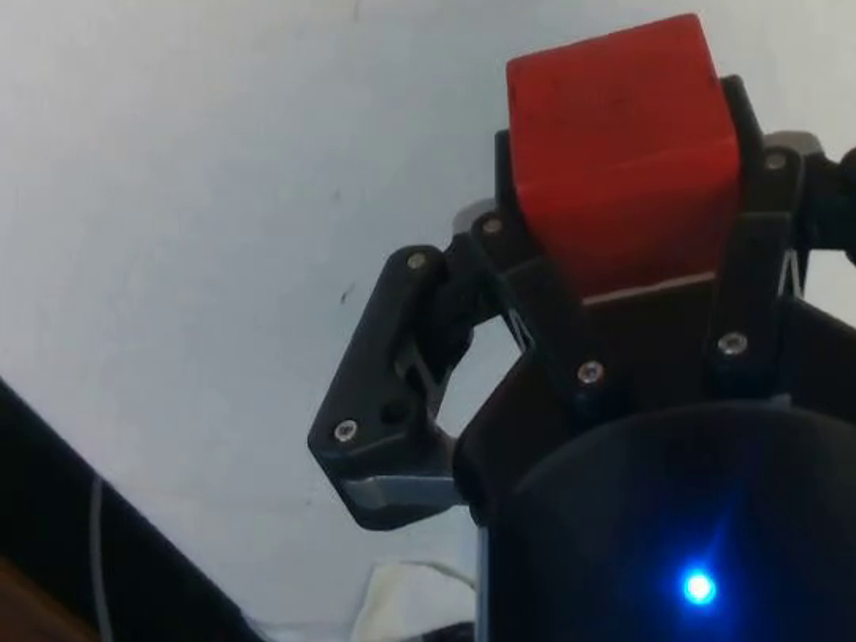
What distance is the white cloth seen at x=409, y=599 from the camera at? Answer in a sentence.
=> The distance from the camera to the white cloth seen at x=409, y=599 is 74.0 cm.
